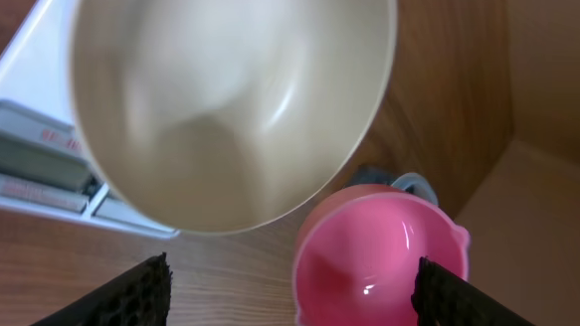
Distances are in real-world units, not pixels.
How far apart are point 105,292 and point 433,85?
461 millimetres

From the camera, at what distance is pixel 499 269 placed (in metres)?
0.720

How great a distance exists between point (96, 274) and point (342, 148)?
22.2 centimetres

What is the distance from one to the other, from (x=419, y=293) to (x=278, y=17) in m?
0.175

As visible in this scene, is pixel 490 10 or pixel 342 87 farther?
pixel 490 10

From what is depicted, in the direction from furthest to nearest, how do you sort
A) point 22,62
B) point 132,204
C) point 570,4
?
point 570,4 > point 22,62 > point 132,204

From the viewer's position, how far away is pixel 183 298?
13.35 inches

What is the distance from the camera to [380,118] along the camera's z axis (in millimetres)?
401

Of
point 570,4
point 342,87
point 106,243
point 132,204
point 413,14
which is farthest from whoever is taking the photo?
point 570,4

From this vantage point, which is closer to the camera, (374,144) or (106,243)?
(106,243)

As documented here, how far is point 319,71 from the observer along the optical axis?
0.723 ft

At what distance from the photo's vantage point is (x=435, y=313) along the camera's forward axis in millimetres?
85

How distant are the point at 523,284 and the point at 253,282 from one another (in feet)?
2.101

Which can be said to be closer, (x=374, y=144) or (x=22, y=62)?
(x=22, y=62)

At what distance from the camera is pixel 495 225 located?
756 millimetres

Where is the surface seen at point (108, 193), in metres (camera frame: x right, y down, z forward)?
(-0.121, 0.020, 0.219)

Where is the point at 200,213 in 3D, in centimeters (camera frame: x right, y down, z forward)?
(-4.8, 2.7, 17.5)

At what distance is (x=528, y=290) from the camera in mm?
680

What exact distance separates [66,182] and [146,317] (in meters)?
0.155

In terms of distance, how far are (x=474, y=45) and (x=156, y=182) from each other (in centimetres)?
47.9

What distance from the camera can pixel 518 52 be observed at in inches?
20.91

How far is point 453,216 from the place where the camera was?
2.546 feet

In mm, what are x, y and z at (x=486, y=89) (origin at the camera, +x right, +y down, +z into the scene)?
(346, -129, 554)
